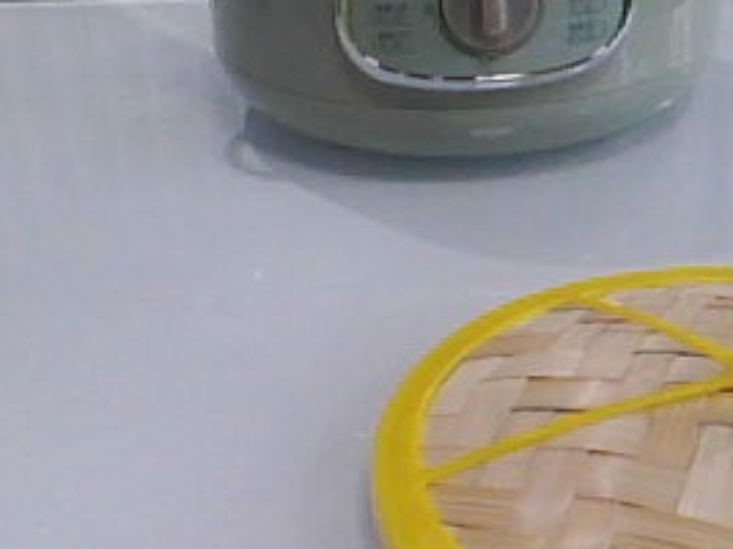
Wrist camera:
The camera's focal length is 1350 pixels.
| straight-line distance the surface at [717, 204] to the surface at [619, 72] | 0.071 meters |
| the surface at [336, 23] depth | 0.572 meters |
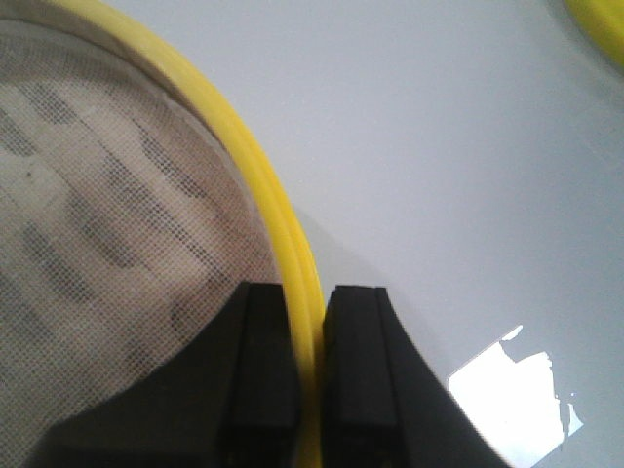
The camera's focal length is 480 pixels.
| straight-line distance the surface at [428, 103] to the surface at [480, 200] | 0.058 meters |
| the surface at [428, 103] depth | 0.255 meters |
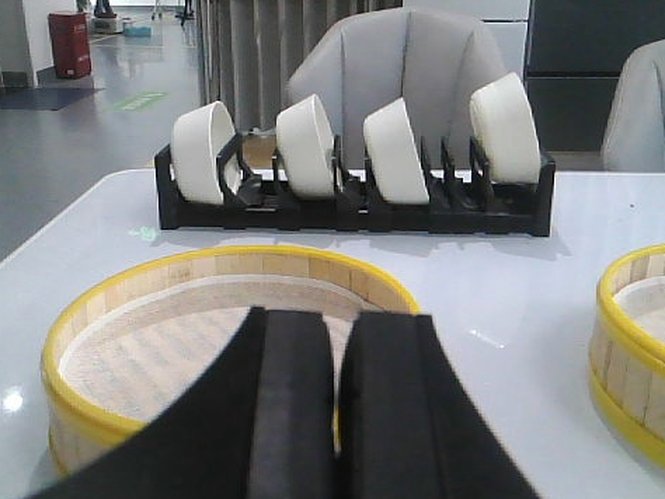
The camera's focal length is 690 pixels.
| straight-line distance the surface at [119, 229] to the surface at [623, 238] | 0.513 meters |
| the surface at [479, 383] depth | 0.463 meters |
